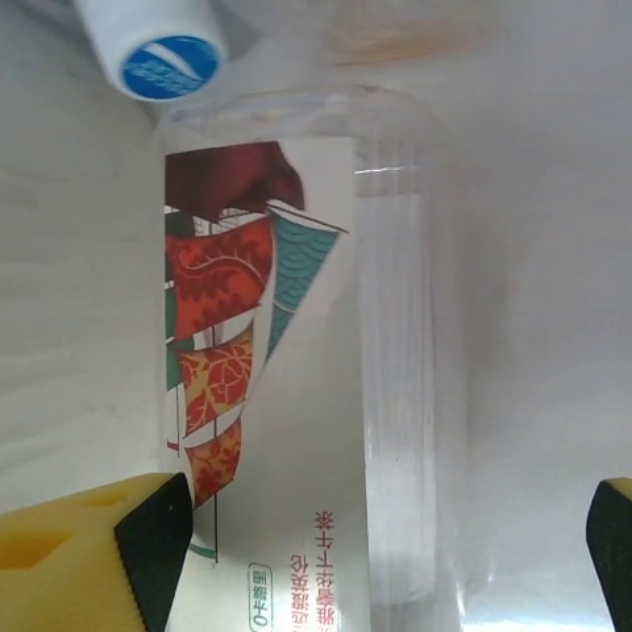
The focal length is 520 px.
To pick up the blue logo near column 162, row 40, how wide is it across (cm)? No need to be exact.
about 2 centimeters
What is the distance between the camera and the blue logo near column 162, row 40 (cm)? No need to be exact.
about 12 centimeters
